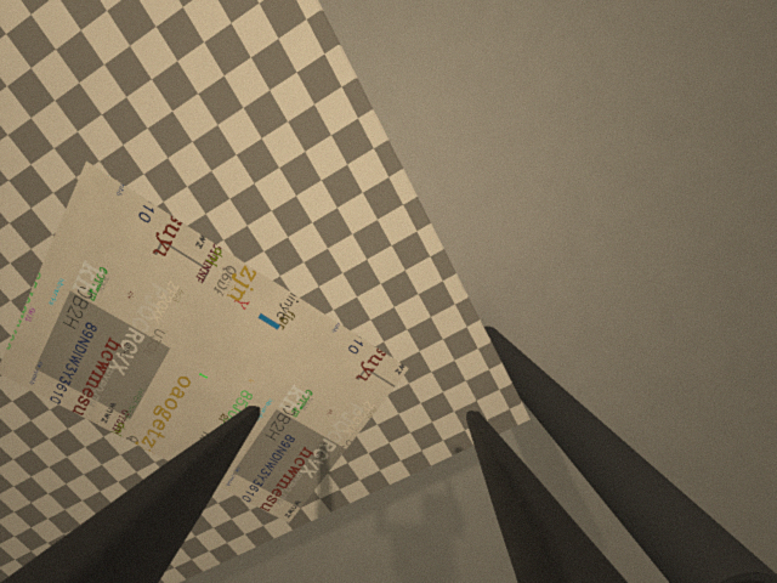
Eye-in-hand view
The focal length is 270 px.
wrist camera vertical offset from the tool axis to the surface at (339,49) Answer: Up: 8.4 inches
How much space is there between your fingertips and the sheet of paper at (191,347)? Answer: Roughly 7.3 inches
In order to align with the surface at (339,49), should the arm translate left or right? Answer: Left
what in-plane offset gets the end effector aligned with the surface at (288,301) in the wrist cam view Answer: Left: 2.9 inches and up: 1.3 inches
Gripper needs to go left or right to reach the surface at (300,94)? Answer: Left
